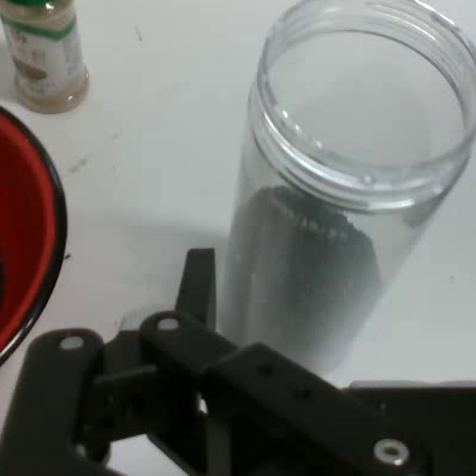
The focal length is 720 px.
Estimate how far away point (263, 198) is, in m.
0.21
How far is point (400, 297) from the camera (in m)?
0.35
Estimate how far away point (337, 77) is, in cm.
19.5
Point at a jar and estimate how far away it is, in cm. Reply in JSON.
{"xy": [370, 91], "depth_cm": 19.4}
